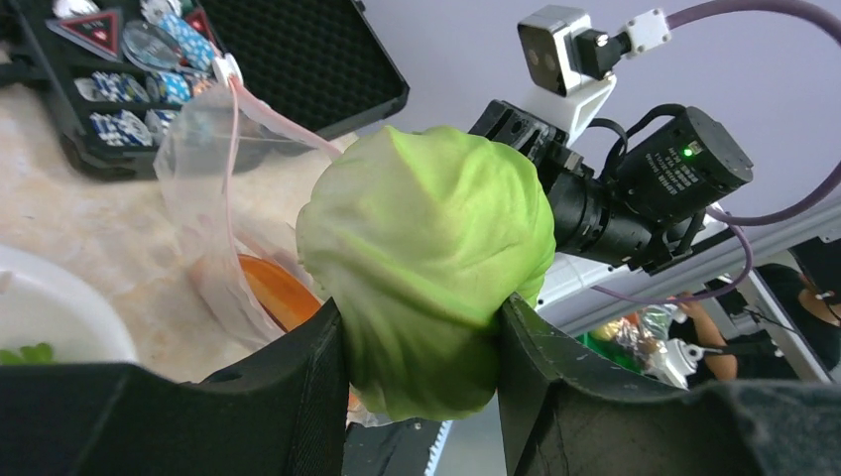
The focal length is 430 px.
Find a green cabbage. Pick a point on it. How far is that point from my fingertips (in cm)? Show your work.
Where the fingertips would meet: pixel (427, 293), depth ≈ 14.9 cm
Green cabbage: pixel (426, 238), depth ≈ 10.9 cm
Forward = object depth − fingertip depth = 10.9 − 14.9 = -4.0 cm
Right of the fingertips ≈ 0.0 cm
Down from the fingertips ≈ -1.9 cm
Total distance = √(forward² + right² + down²) = √((-4.0)² + 0.0² + (-1.9)²) = 4.4 cm
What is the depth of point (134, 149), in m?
0.419
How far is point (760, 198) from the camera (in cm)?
65.1
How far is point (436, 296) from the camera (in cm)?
11.0
